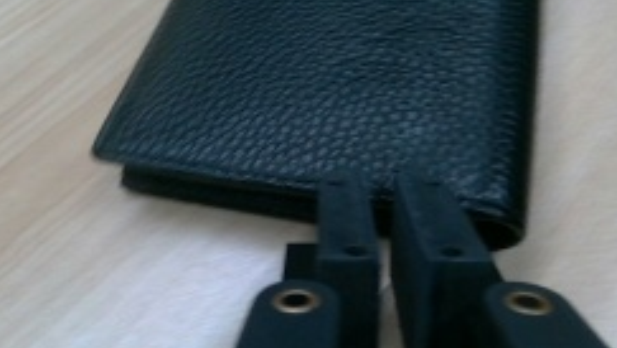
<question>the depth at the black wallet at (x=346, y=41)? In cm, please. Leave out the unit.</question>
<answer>12.7</answer>
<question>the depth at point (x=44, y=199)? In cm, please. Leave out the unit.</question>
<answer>14.0</answer>
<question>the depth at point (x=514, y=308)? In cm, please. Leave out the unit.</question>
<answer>6.8</answer>
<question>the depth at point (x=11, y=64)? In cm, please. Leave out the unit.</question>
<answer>16.8</answer>
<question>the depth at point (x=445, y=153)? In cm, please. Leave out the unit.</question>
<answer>10.0</answer>
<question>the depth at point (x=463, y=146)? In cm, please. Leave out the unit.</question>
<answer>10.1</answer>
